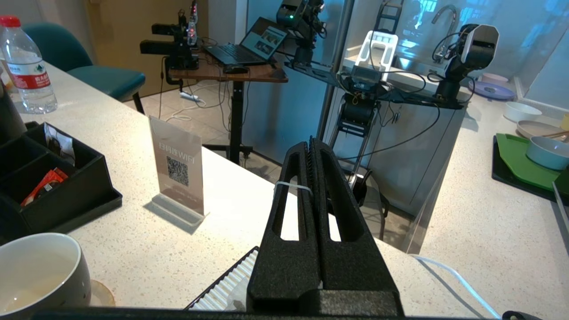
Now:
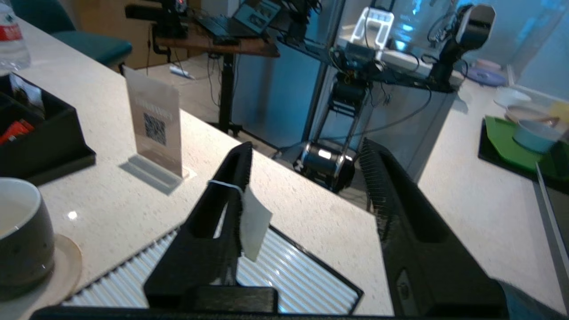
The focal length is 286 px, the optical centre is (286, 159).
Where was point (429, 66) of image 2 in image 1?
[436, 83]
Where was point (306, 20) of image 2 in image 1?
[311, 45]
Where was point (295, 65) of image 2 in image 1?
[303, 87]
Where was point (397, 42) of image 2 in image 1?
[402, 59]
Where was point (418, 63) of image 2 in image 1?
[425, 81]
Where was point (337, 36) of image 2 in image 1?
[343, 58]
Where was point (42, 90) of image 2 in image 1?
[72, 139]
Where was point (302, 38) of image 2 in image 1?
[309, 62]
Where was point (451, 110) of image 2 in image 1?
[461, 127]
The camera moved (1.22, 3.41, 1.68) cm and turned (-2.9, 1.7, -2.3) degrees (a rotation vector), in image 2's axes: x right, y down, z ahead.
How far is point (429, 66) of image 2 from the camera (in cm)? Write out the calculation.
In image 1: (436, 83)
Lens distortion: small
Without the rotation = (436, 83) rotated by (2.9, -1.7, 2.3) degrees = (431, 75)
Parallax in y = 75 - 66 = 9 px, too small to triangulate
Depth by eye: about 117.8 cm
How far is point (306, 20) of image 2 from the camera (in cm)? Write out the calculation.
In image 1: (311, 45)
Lens distortion: small
Without the rotation = (311, 45) rotated by (2.9, -1.7, 2.3) degrees = (308, 29)
Parallax in y = 29 - 20 = 9 px, too small to triangulate
Depth by eye: about 120.4 cm
